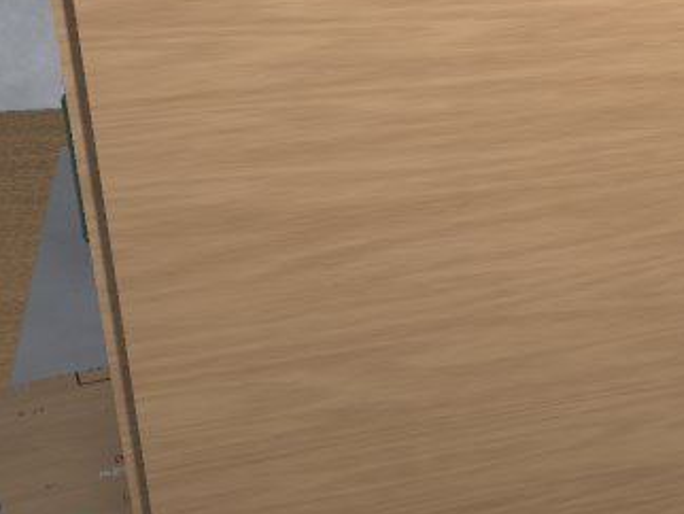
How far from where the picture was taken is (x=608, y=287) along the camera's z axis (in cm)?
46.3

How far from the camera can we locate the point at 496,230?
0.442 metres

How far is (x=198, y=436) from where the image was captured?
0.455 metres

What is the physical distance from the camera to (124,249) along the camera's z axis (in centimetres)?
41.7

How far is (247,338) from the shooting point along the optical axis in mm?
441

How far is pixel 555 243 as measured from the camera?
450 millimetres

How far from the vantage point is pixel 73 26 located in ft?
1.266

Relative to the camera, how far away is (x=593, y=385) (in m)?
0.482

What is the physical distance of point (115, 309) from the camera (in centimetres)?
43.0

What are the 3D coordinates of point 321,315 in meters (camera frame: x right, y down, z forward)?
(-0.006, 0.019, 0.443)
